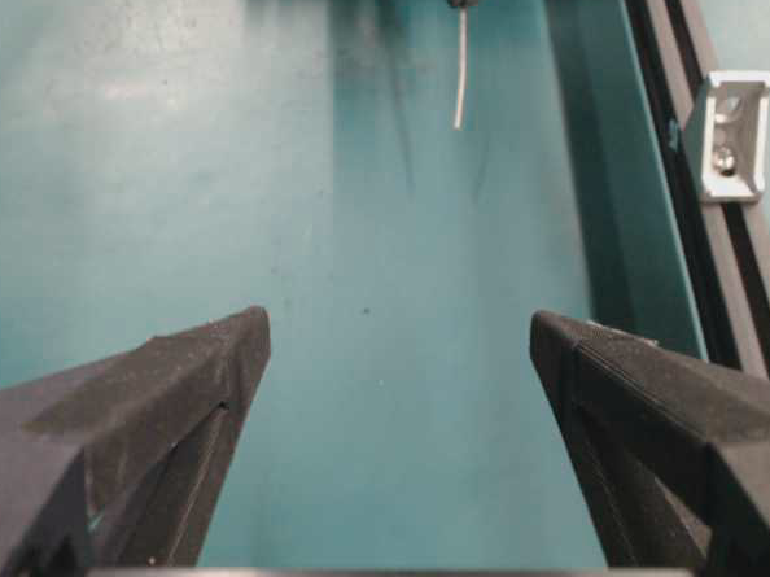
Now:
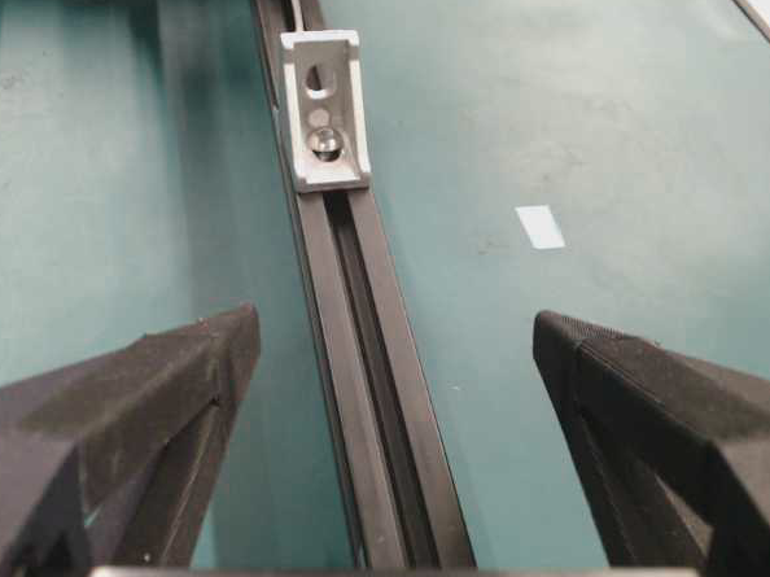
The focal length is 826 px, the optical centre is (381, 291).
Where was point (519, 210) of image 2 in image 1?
out of view
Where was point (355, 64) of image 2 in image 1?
[765, 100]
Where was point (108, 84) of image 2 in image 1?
[503, 75]
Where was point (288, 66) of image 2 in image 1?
[711, 99]
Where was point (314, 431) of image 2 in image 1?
hidden
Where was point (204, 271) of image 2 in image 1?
[594, 246]
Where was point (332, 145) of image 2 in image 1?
[730, 163]
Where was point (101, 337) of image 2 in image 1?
[521, 291]
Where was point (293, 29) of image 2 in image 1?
[684, 49]
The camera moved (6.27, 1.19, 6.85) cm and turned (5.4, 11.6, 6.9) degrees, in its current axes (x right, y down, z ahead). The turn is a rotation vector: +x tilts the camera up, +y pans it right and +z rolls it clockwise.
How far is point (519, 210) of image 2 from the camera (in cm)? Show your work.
In image 1: out of view, so can't triangulate
Depth by eye ≈ 25.7 cm
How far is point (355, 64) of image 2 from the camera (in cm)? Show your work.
In image 1: (765, 100)
Lens distortion: small
Corrected for the turn = (765, 100) rotated by (-5.4, -11.6, -6.9) degrees = (554, 159)
Parallax in x = 554 − 355 = 199 px
Pixels from centre = 554 − 381 = 173 px
Depth = (focal length × move right − pixels from centre × move ahead) ÷ parallax = (826 × 6.27 − 173 × 6.85) ÷ 199 = (5179.02 − 1185.05) ÷ 199 = 3993.97 ÷ 199 = 20.1 cm
